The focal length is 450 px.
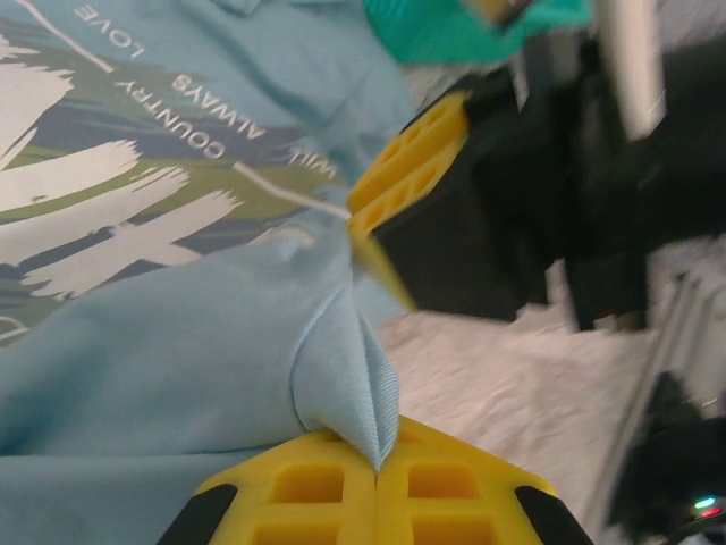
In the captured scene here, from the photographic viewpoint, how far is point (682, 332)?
1.726 ft

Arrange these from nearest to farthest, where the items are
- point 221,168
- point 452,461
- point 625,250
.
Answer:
point 452,461 → point 625,250 → point 221,168

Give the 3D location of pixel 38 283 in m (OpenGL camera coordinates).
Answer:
(-0.154, -0.005, -0.205)

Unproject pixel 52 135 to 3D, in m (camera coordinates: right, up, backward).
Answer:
(-0.167, 0.073, -0.233)

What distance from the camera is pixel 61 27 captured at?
0.889 ft

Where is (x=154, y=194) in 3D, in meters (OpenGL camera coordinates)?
(-0.124, 0.045, -0.256)

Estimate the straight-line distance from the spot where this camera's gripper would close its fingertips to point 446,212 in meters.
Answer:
0.061

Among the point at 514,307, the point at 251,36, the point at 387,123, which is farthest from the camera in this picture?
the point at 387,123

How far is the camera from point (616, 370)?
1.403 feet

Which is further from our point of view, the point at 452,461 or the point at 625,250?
the point at 625,250

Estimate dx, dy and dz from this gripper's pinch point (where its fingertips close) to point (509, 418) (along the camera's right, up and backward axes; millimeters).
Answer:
(105, -74, -241)

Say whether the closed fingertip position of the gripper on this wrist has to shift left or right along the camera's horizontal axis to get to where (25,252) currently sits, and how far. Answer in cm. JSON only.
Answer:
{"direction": "left", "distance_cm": 16.2}

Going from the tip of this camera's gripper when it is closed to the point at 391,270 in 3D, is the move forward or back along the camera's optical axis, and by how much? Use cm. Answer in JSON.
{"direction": "forward", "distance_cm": 4.9}

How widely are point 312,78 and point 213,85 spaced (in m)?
0.090

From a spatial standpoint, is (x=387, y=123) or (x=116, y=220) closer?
(x=116, y=220)

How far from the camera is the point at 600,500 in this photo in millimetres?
347

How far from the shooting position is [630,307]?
11.6cm

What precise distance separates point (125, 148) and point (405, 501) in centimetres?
26.5

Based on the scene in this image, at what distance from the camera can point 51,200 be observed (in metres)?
0.221

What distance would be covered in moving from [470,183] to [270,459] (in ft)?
0.261

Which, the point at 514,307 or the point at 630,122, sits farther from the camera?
the point at 514,307

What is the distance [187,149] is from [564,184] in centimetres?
24.3

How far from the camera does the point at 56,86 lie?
9.69 inches

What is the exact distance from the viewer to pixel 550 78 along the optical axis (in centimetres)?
11.8

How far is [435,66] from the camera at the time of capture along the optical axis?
1.567 ft

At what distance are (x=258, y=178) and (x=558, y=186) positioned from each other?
228 millimetres

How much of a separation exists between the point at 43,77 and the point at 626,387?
20.26 inches
